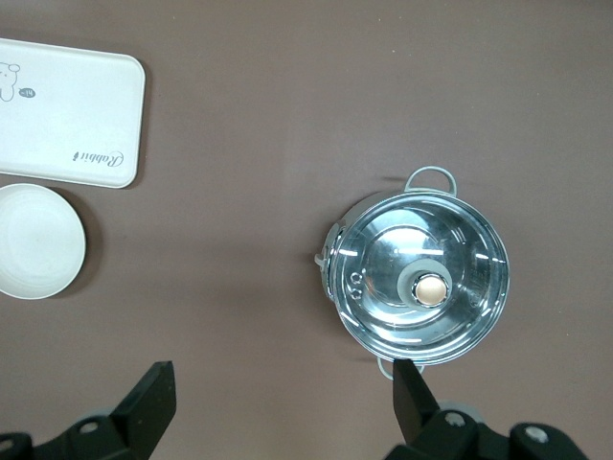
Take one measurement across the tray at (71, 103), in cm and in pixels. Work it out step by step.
Physical size ≈ 22.0 cm
Opposite edges: (58, 179), (75, 49)
Size in pixels = √((75 - 58)² + (179 - 49)²) = 131 px
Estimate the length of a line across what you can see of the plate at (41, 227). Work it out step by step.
Physical size ≈ 19.1 cm
Opposite edges: (42, 187), (42, 297)
Size in pixels = 297 - 187 = 110 px
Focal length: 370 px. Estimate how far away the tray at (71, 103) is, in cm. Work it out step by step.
Depth = focal length × physical size / size in pixels = 370 × 22.0 / 131 = 62.1 cm
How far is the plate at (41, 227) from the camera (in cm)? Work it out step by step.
Depth = focal length × physical size / size in pixels = 370 × 19.1 / 110 = 64.2 cm
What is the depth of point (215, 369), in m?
0.661
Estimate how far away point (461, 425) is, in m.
0.100
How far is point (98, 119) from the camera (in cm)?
62.4
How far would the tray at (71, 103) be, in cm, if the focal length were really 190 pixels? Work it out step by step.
Depth = focal length × physical size / size in pixels = 190 × 22.0 / 131 = 31.9 cm
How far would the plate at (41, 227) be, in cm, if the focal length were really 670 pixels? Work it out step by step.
Depth = focal length × physical size / size in pixels = 670 × 19.1 / 110 = 116.3 cm
